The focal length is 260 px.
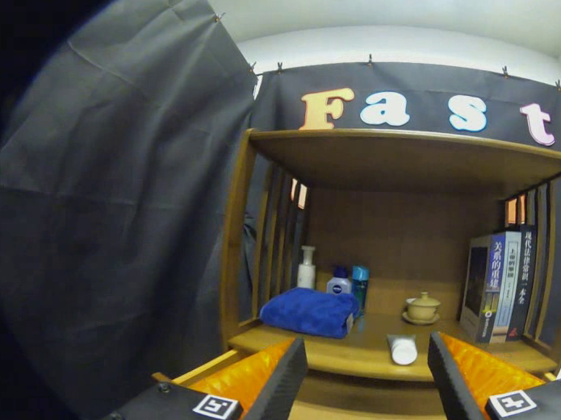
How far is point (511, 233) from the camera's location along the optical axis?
35.2 centimetres

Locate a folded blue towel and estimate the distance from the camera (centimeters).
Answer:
[310, 312], 47.0 centimeters

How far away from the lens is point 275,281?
57.8cm

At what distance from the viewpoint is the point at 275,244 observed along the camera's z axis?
0.571m

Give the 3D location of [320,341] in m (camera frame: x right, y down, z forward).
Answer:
(0.058, 0.275, 0.428)

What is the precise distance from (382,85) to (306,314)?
1378 millimetres

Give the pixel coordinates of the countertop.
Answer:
(362, 361)

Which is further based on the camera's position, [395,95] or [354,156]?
[395,95]

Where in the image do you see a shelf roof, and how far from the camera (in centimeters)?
(411, 155), 41.4 centimeters

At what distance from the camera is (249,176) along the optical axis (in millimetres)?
481

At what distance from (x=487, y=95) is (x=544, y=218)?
45.34 inches

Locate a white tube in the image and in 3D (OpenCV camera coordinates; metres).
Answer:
[403, 349], at (0.166, 0.238, 0.307)

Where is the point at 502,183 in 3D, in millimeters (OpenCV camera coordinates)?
(458, -81, 414)

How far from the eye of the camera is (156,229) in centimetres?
92.6

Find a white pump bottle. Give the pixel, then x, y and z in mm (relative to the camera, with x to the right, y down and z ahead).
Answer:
(306, 267), at (63, 169, 671)

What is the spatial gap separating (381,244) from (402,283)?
0.437ft

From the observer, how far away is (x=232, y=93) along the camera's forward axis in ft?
4.510

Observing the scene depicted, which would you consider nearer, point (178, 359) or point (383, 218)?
point (383, 218)

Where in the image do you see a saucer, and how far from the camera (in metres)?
(420,320), 0.490 metres

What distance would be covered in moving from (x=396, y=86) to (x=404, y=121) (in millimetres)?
295

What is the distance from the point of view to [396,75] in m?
1.233

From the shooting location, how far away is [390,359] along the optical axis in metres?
0.334

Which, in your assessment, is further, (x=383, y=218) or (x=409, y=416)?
(x=383, y=218)
